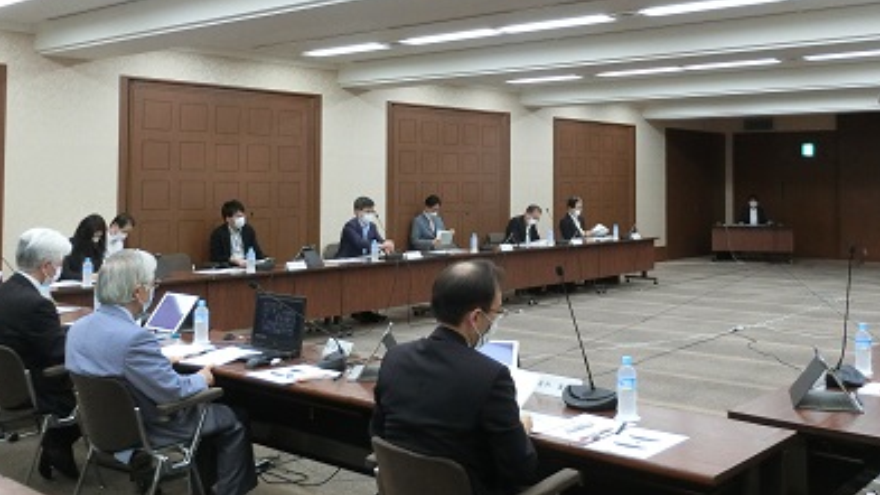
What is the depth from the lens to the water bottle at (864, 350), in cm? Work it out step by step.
Opposite edges: (863, 322), (864, 378)
Physical span across the line of sight ≈ 23.6 cm
Span in the image = √((864 − 863)² + (378 − 322)²) = 56 px
Focal length ≈ 900 px
Distance from the camera = focal length × physical span / span in the image = 900 × 23.6 / 56 = 379.3 cm
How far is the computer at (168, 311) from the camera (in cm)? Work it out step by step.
Opposite edges: (184, 293), (158, 334)
Physical span across the line of sight ≈ 27.3 cm
Span in the image = √((184 − 158)² + (334 − 293)²) = 49 px
Distance from the camera = focal length × physical span / span in the image = 900 × 27.3 / 49 = 501.4 cm
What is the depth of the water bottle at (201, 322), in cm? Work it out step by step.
Opposite edges: (201, 299), (201, 345)
Physical span across the line of sight ≈ 24.2 cm
Span in the image = 345 − 299 = 46 px
Distance from the camera = focal length × physical span / span in the image = 900 × 24.2 / 46 = 473.5 cm
